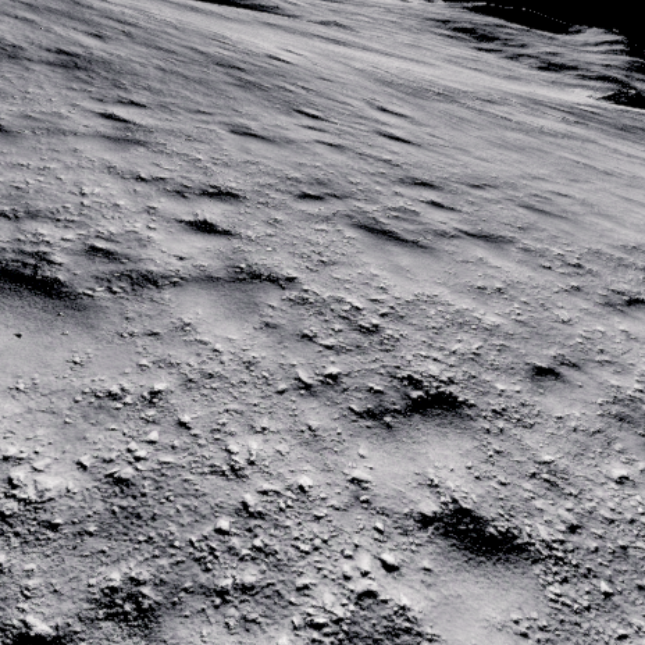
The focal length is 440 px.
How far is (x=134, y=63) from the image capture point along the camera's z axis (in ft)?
35.2

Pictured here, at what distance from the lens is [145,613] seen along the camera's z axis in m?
2.18

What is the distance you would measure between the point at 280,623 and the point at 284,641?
3.0 inches

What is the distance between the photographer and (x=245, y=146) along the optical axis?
786 cm

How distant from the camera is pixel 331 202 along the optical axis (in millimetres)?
6631

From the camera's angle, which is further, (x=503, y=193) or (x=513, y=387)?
(x=503, y=193)

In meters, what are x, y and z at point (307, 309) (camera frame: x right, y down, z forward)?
(-0.13, -0.14, 4.31)

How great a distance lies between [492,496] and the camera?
3.01 metres

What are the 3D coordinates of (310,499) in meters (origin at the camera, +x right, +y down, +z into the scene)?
(-0.06, 1.07, 2.77)

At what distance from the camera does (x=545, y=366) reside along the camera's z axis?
428 centimetres

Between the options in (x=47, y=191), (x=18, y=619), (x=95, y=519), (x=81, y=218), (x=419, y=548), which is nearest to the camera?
(x=18, y=619)

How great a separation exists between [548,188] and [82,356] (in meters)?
10.2

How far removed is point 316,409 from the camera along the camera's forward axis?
3347 mm

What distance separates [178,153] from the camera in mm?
6932

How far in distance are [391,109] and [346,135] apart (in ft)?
15.3

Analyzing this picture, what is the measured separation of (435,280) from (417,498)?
2.96 metres

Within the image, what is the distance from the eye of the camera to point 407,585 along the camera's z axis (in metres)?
2.48

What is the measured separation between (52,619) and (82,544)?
0.32 metres

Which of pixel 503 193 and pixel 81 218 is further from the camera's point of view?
pixel 503 193

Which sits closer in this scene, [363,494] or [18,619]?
[18,619]

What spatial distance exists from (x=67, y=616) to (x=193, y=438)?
1057mm

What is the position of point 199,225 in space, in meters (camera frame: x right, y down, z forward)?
(-1.43, -1.14, 5.23)

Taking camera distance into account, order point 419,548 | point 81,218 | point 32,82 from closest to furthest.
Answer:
point 419,548 → point 81,218 → point 32,82
